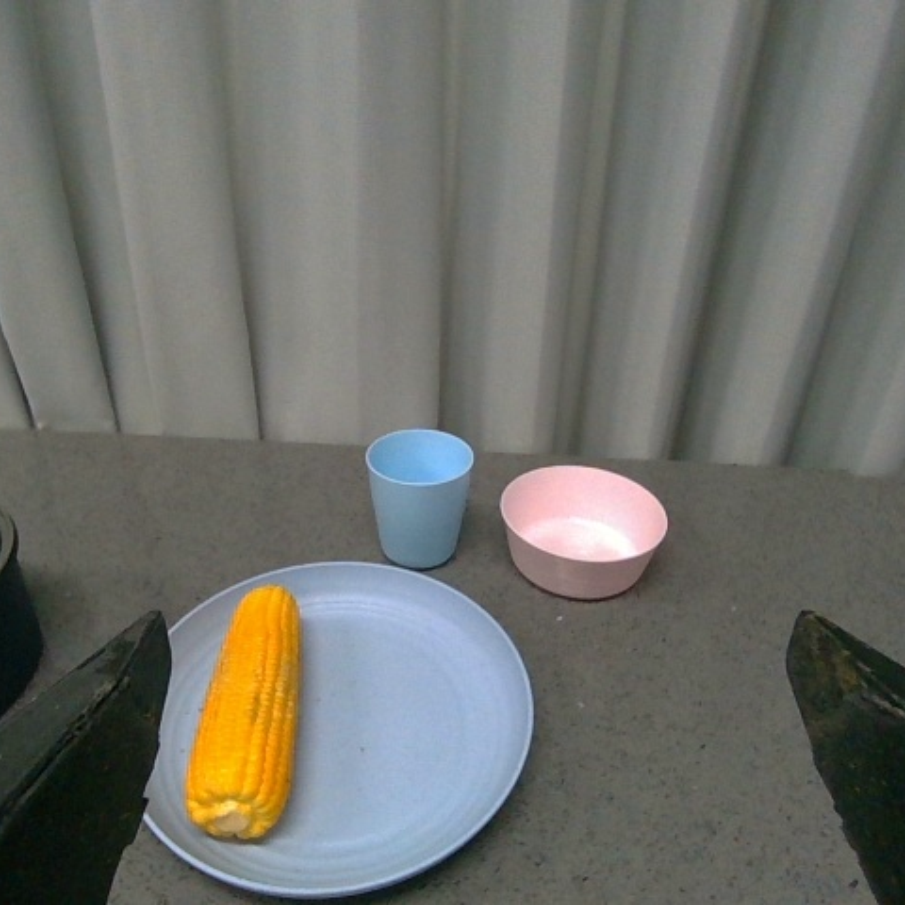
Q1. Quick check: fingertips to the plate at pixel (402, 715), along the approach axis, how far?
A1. around 23.0 centimeters

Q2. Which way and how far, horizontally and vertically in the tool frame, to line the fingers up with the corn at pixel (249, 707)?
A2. 8.7 centimeters to the left and 23.2 centimeters down

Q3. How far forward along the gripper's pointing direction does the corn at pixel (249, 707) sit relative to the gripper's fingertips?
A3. around 19.3 centimeters

